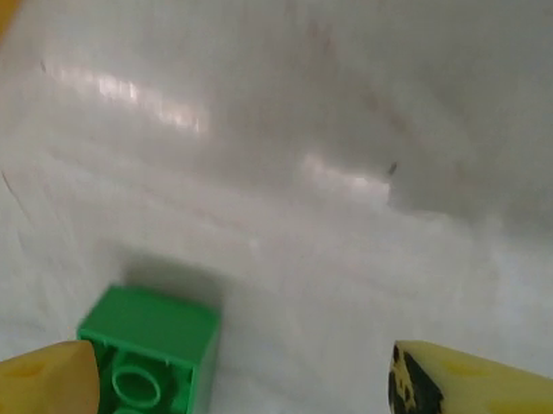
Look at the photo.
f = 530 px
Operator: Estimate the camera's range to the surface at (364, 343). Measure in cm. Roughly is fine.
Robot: 14 cm
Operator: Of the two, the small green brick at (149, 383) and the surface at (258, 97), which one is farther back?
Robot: the small green brick at (149, 383)
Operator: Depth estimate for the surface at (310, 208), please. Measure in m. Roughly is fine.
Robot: 0.13 m
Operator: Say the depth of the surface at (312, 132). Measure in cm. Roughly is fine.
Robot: 12 cm
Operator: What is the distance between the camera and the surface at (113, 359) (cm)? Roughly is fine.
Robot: 14 cm
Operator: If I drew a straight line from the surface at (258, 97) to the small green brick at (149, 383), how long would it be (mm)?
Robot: 80 mm
